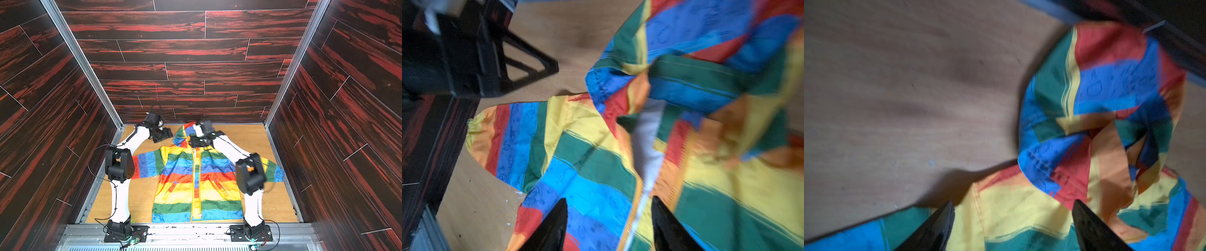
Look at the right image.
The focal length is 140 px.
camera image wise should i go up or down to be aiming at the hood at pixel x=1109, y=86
Up, as the camera sees it.
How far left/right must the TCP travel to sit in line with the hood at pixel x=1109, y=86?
It comes to 14.8 cm right.
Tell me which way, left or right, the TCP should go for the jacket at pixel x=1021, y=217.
For the jacket at pixel x=1021, y=217, it's right.
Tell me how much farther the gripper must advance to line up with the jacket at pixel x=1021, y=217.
Approx. 5.3 cm.
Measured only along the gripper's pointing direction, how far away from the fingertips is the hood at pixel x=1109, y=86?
Approximately 14.3 cm.
